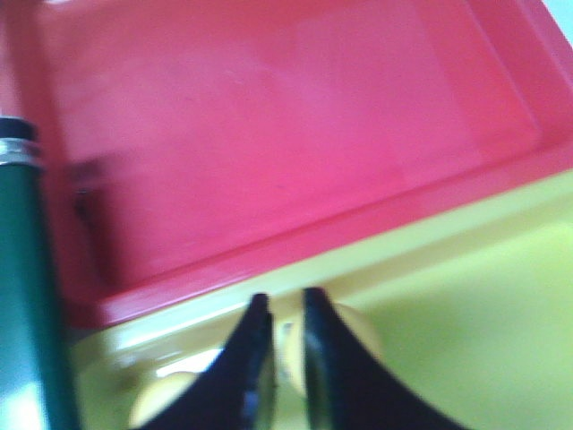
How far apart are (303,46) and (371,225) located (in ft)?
0.462

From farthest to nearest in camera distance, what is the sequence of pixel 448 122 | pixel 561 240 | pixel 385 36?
pixel 385 36 > pixel 448 122 > pixel 561 240

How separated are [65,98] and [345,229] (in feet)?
0.677

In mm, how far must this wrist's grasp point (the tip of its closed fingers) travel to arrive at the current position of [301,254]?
116

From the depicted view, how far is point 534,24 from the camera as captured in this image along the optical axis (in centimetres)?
26.5

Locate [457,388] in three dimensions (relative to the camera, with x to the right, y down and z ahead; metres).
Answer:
(0.092, 0.098, 0.237)

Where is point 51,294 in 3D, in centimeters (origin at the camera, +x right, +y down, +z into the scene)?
(-10.5, 4.0, 20.1)

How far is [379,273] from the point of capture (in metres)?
0.241

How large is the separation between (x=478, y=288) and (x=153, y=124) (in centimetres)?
22.3

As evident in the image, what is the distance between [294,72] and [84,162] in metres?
0.149

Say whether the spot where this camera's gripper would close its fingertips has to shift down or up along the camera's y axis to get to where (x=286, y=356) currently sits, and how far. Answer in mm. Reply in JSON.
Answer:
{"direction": "down", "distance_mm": 29}

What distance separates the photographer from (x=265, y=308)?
10.2 centimetres

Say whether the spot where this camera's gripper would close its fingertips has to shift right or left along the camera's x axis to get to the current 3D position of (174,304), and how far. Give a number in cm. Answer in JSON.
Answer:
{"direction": "left", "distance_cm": 5.9}

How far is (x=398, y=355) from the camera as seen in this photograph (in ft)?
0.795

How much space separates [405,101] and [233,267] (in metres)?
0.157

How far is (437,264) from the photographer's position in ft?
0.833

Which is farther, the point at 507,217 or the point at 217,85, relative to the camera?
the point at 217,85

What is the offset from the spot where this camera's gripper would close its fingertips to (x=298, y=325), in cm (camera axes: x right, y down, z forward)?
(0.3, 1.6, 6.0)

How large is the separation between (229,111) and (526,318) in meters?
0.215

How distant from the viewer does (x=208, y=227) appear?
0.269m

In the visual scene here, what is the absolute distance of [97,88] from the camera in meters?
0.299

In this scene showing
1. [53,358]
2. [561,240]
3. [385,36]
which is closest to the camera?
[53,358]

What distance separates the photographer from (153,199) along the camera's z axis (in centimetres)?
27.5

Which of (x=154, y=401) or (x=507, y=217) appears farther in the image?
(x=507, y=217)

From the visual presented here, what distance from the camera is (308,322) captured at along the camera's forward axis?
3.84 inches

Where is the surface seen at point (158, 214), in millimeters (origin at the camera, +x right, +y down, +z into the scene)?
(-77, 6, 272)

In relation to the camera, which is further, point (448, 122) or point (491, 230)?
point (448, 122)
